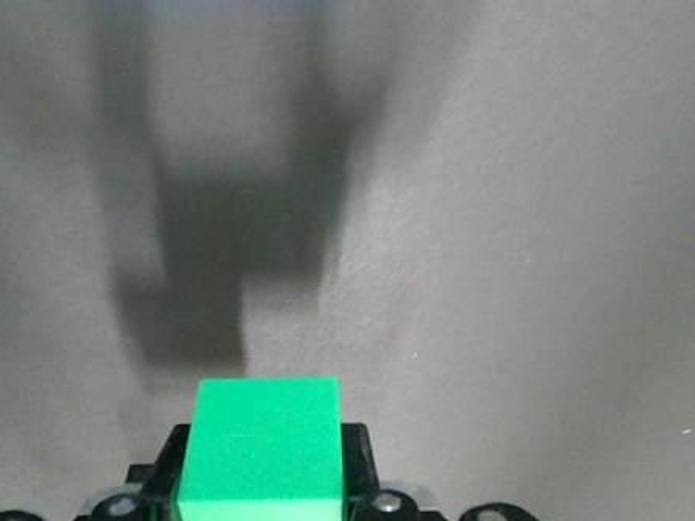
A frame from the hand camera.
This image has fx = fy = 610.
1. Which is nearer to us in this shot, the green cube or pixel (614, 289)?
the green cube
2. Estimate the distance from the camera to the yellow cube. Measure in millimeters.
not visible
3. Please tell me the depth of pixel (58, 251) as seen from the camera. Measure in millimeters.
173 mm
